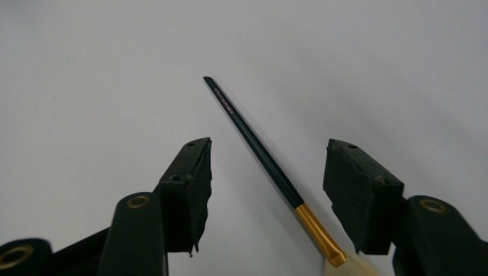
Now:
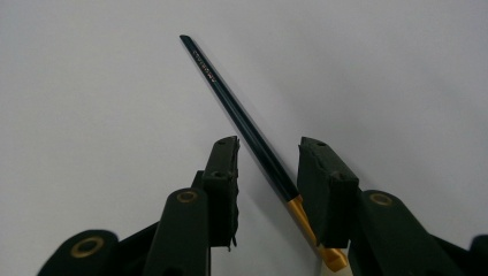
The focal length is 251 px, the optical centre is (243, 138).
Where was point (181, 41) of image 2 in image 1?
[204, 82]
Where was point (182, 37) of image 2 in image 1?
[205, 78]
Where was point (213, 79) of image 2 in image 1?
[231, 111]
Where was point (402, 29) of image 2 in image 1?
[384, 65]
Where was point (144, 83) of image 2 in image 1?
[175, 115]
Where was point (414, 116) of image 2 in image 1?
[399, 136]
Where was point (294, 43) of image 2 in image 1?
[295, 79]
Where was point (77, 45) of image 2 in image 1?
[121, 87]
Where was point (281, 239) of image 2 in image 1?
[290, 241]
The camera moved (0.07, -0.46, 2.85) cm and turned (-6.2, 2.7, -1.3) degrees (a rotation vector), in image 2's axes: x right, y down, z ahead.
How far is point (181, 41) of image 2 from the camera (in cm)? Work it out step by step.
Match in image 1: (204, 82)
Lens distortion: small
Without the rotation = (204, 82) rotated by (6.2, -2.7, 1.3) degrees = (192, 51)
Parallax in x = 192 - 181 = 11 px
Pixels from centre = 192 - 243 = -51 px
Depth = (focal length * move right - pixels from centre * move ahead) / parallax = (251 * 0.07 - (-51) * 2.85) / 11 = (17.57 - (-145.35)) / 11 = 162.92 / 11 = 14.8 cm
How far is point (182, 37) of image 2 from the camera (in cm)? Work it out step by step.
Match in image 1: (205, 78)
Lens distortion: small
Without the rotation = (205, 78) rotated by (6.2, -2.7, 1.3) degrees = (193, 47)
Parallax in x = 193 - 182 = 11 px
Pixels from centre = 193 - 243 = -50 px
Depth = (focal length * move right - pixels from centre * move ahead) / parallax = (251 * 0.07 - (-50) * 2.85) / 11 = (17.57 - (-142.5)) / 11 = 160.07 / 11 = 14.6 cm
